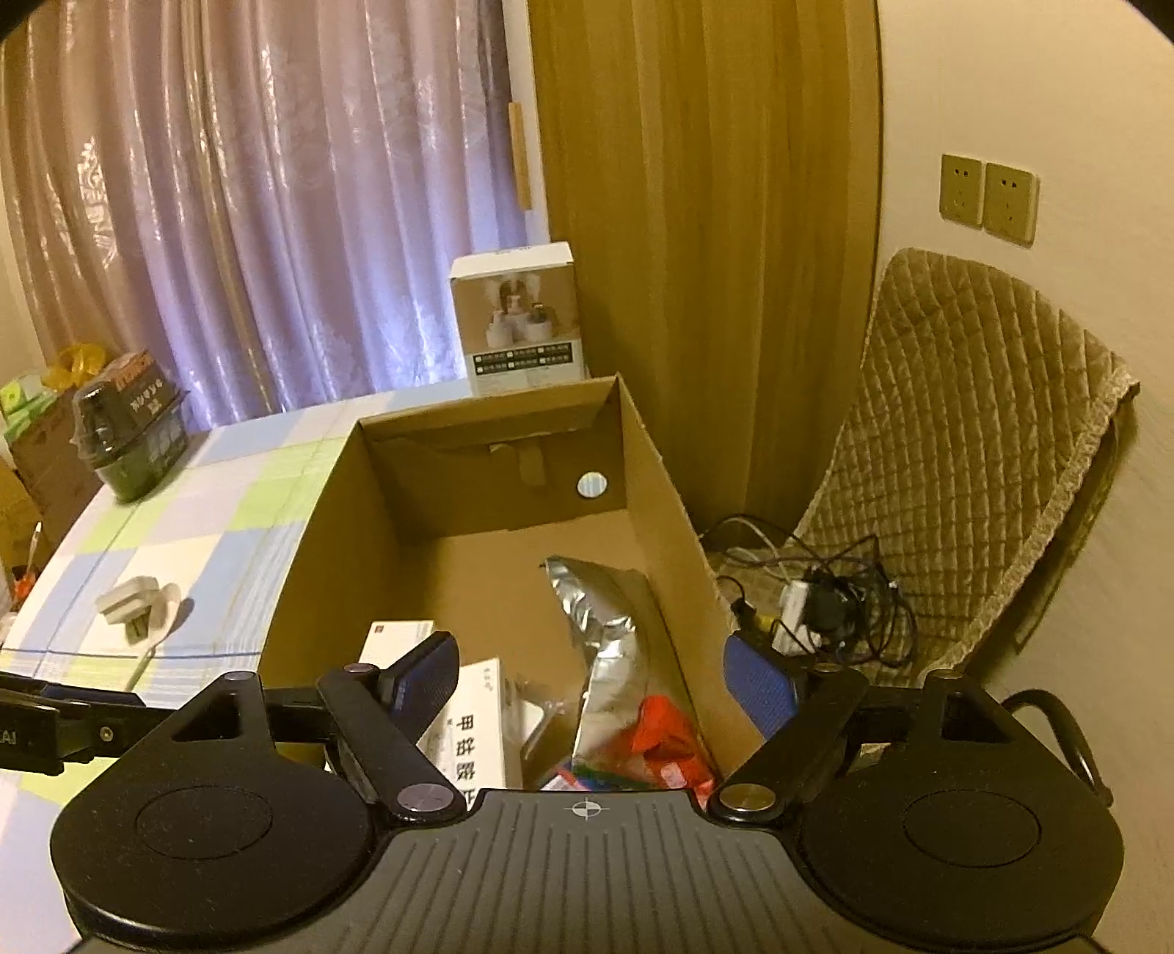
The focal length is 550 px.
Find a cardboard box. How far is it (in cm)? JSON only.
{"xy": [515, 299], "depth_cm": 54.6}
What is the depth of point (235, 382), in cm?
142.6
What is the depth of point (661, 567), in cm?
35.4
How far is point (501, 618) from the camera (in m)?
0.401
